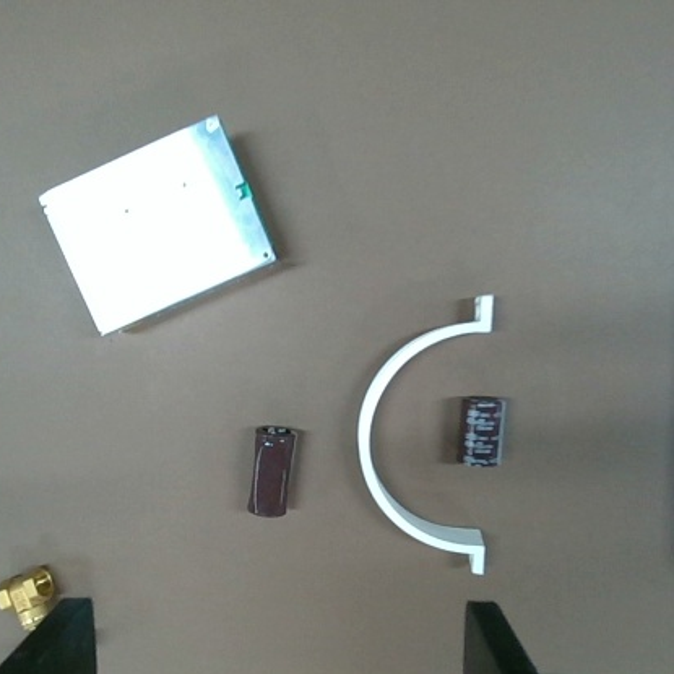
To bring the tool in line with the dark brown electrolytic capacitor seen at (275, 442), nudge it left.
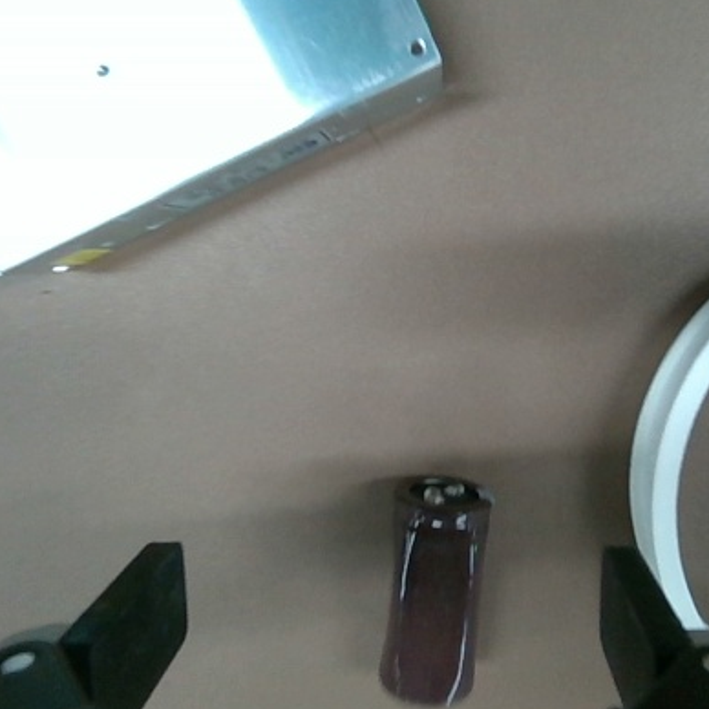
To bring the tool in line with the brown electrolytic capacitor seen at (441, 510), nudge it right.
